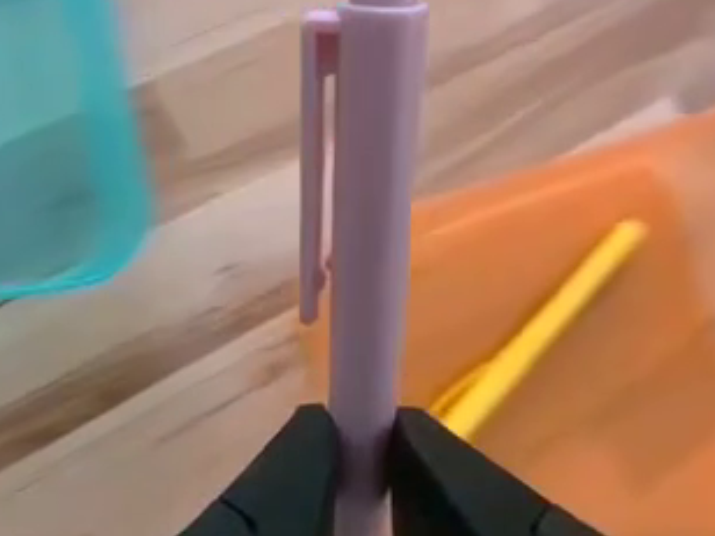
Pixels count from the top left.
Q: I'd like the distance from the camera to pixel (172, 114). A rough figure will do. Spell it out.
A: Twenty-five centimetres
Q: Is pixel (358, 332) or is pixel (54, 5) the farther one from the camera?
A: Pixel (54, 5)
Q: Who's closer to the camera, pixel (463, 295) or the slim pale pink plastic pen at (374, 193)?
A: The slim pale pink plastic pen at (374, 193)
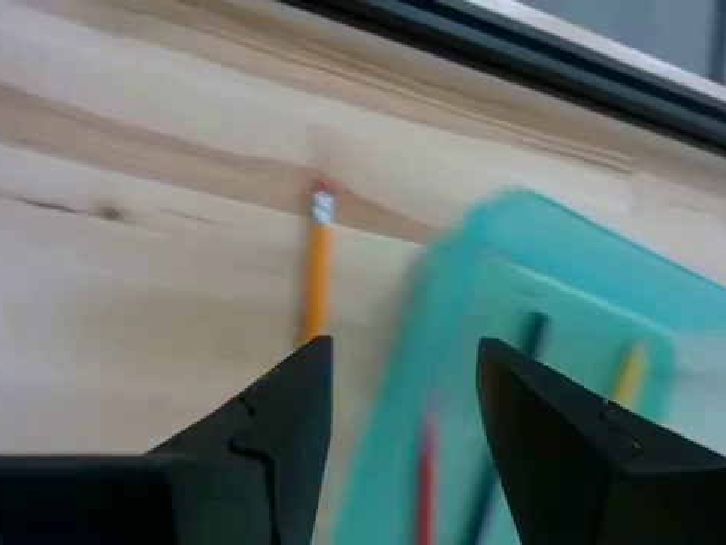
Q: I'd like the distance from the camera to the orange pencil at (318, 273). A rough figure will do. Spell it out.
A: Twenty-two centimetres
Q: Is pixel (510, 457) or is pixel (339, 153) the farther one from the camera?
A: Pixel (339, 153)
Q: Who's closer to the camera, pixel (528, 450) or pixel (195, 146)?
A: Pixel (528, 450)
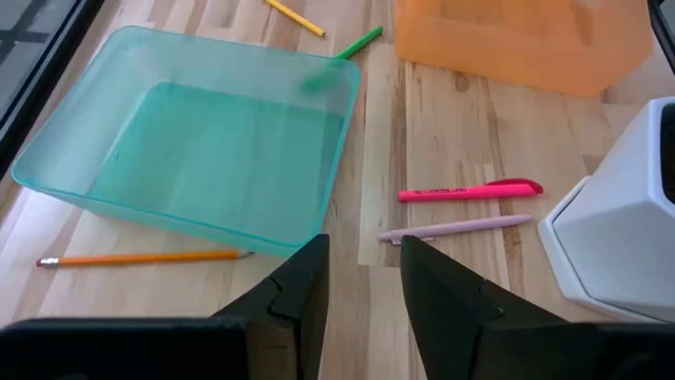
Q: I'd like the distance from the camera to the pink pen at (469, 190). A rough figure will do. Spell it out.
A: Thirty-two centimetres
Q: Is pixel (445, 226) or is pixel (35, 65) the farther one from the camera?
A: Pixel (35, 65)
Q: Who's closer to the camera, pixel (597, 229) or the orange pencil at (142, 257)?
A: Pixel (597, 229)
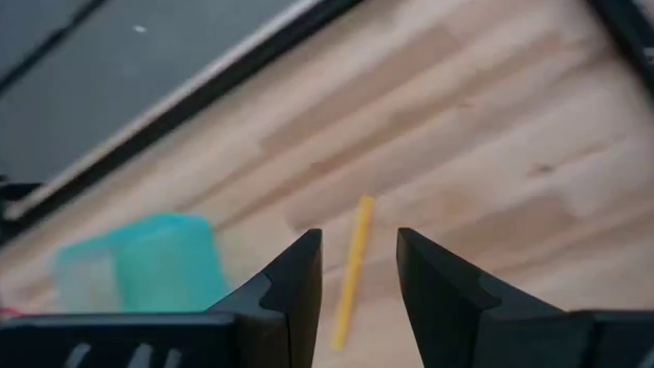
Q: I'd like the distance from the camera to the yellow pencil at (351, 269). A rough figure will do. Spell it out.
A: Thirty-five centimetres
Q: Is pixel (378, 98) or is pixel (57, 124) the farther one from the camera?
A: Pixel (57, 124)
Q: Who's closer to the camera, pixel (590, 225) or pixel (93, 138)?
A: Pixel (590, 225)
